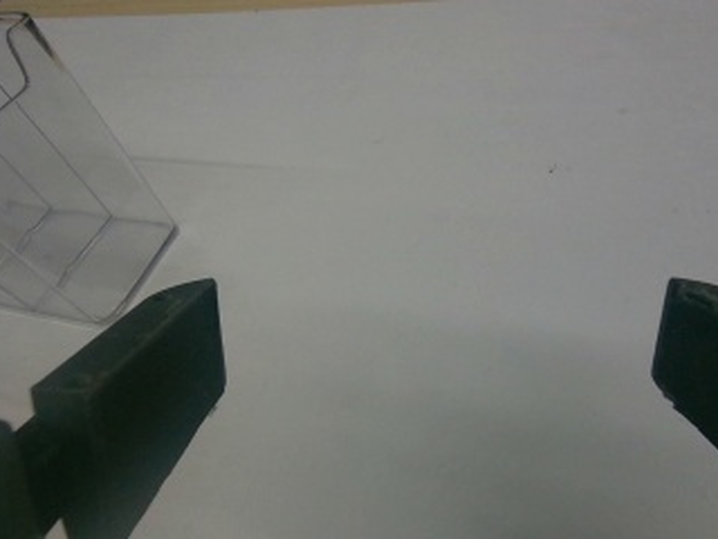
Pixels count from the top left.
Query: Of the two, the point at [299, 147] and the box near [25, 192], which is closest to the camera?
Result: The box near [25, 192].
